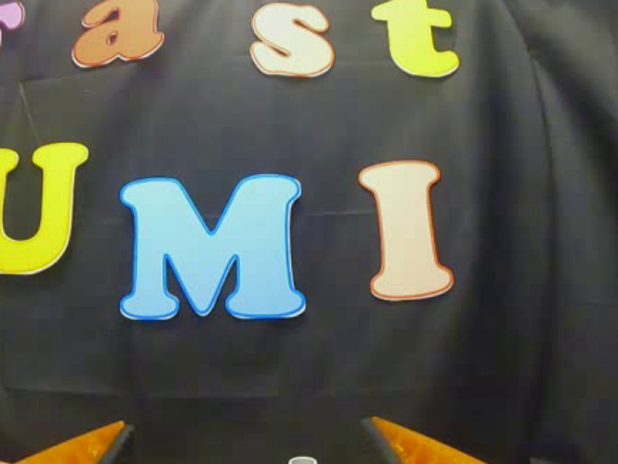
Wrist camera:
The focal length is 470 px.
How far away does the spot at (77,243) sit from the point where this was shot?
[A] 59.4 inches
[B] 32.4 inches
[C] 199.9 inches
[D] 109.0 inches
[B] 32.4 inches
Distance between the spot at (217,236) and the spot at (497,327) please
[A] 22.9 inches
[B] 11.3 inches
[A] 22.9 inches
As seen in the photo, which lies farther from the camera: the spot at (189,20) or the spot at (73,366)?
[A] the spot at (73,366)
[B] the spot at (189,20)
[B] the spot at (189,20)
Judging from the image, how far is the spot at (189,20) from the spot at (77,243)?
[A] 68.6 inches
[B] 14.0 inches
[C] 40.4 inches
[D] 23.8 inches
[D] 23.8 inches
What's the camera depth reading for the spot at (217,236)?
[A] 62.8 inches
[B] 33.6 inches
[B] 33.6 inches
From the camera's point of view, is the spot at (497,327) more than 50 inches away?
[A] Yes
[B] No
[B] No
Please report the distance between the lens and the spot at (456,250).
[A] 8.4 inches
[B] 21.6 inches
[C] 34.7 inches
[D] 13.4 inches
[C] 34.7 inches
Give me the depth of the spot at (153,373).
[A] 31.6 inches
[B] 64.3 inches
[A] 31.6 inches
